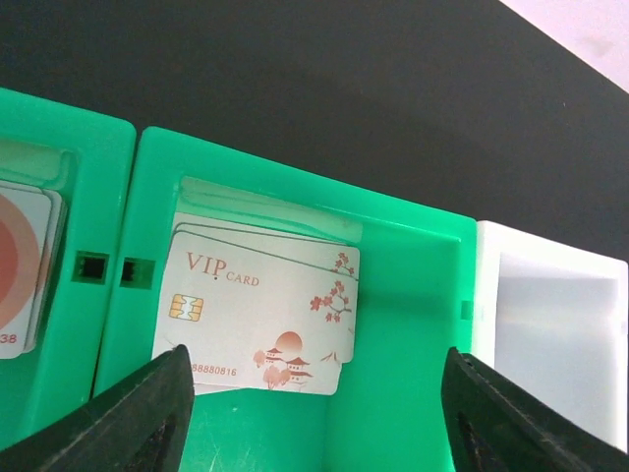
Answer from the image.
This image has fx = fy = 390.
I'd like to know the distance between the surface at (235, 116) and the surface at (451, 224). Give it in cm. Tell me briefly.
Approximately 11 cm.

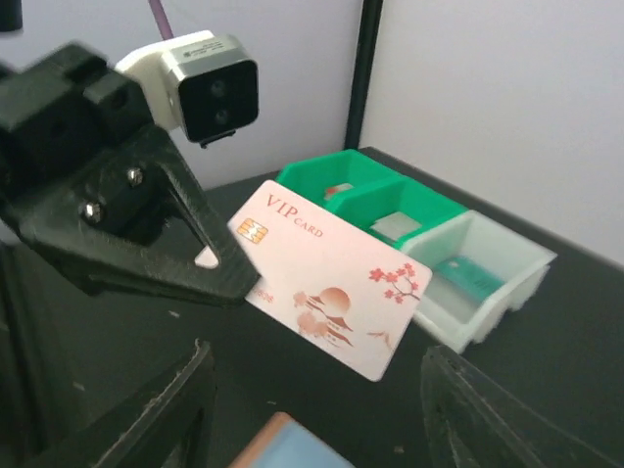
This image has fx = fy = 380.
I'd like to know the distance between the surface at (475, 292) and the surface at (134, 304). Give it in cm. Tell me briefly.
Approximately 42 cm.

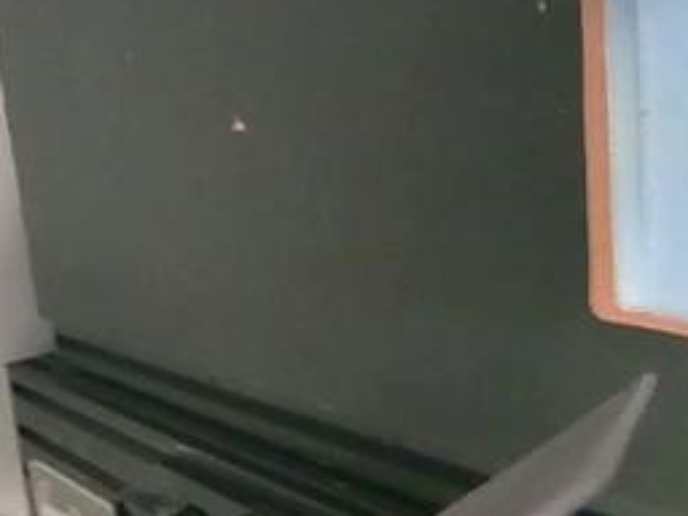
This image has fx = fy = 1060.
I'd like to know the distance between the surface at (482, 173) and the surface at (81, 127). Give it in cm. Tell me briefly.
Approximately 27 cm.

